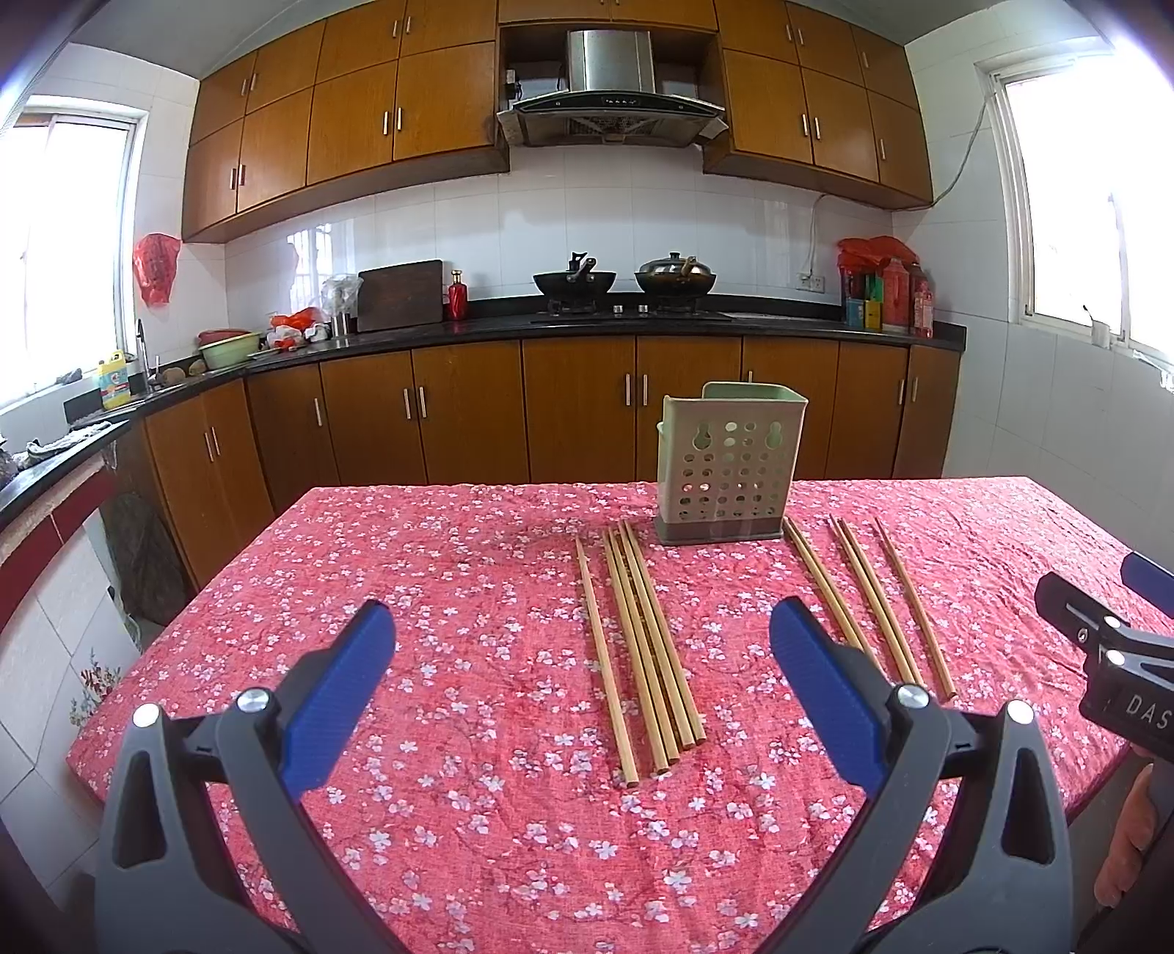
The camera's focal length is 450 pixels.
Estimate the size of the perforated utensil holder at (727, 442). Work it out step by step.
Real size ≈ 15.4 cm
Opposite edges: (729, 540), (733, 382)
Size in pixels = √((733 - 729)² + (540 - 382)²) = 158 px
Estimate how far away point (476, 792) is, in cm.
19.0
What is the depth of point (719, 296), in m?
1.92
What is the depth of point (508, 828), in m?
0.17
